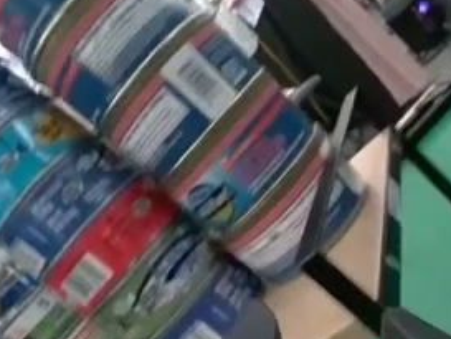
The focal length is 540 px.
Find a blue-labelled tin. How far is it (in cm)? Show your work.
Position in the image: (169, 108)
Edges: (125, 156), (236, 45)
Size in the image = √((236 − 125)² + (156 − 45)²) = 157 px
Actual size ≈ 7.8 cm
Distance from the camera = focal length × actual size ÷ size in the image = 540 × 7.8 ÷ 157 = 26.8 cm
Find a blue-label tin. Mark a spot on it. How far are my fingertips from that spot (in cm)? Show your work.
Where the fingertips would meet: at (329, 329), depth ≈ 10.9 cm
Blue-label tin: at (228, 174), depth ≈ 25.6 cm
Forward = object depth − fingertip depth = 25.6 − 10.9 = 14.7 cm
Right of the fingertips ≈ -3.3 cm
Down from the fingertips ≈ -4.8 cm
Straight-line distance = √(forward² + right² + down²) = √(14.7² + (-3.3)² + (-4.8)²) = 15.8 cm
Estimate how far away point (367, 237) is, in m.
0.246
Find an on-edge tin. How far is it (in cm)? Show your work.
Position in the image: (126, 10)
Edges: (70, 1), (142, 61)
Size in the image = √((142 − 70)² + (61 − 1)²) = 94 px
Actual size ≈ 4.0 cm
Distance from the camera = focal length × actual size ÷ size in the image = 540 × 4.0 ÷ 94 = 23.0 cm
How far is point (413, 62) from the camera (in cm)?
532.5
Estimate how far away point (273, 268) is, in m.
0.281
